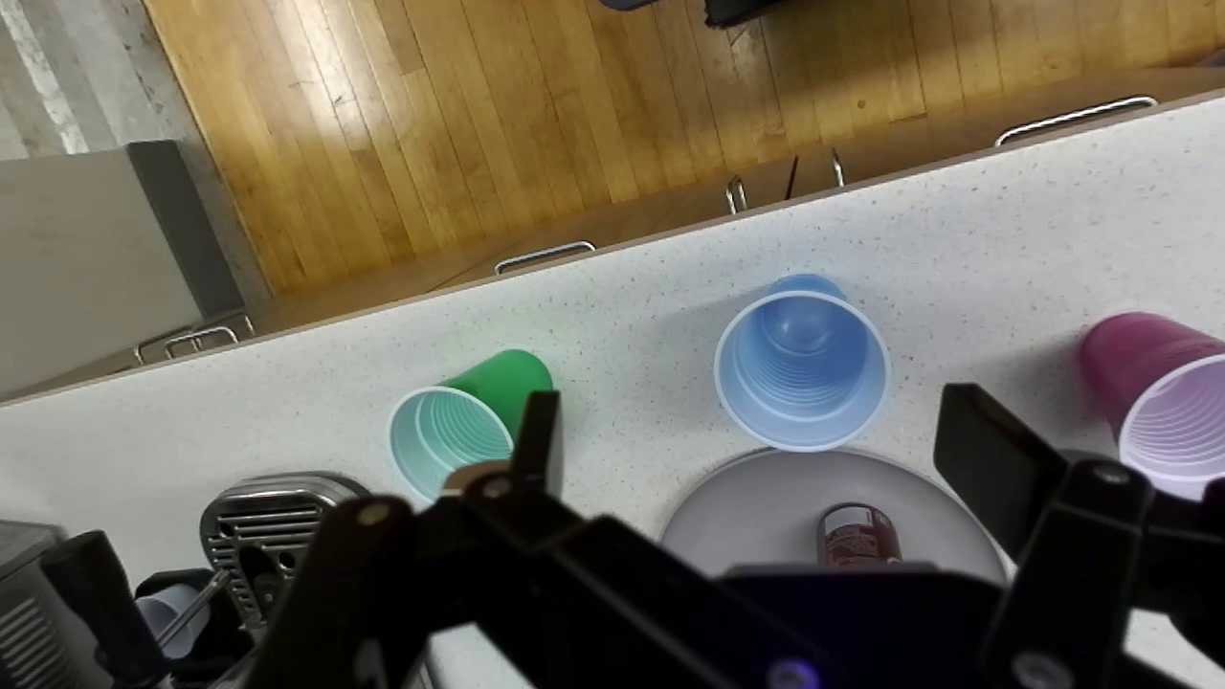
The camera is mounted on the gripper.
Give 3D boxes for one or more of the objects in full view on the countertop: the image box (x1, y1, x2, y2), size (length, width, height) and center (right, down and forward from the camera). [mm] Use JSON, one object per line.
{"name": "blue plastic cup", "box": [714, 275, 891, 452], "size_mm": [94, 88, 120], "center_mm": [118, -1, 427]}

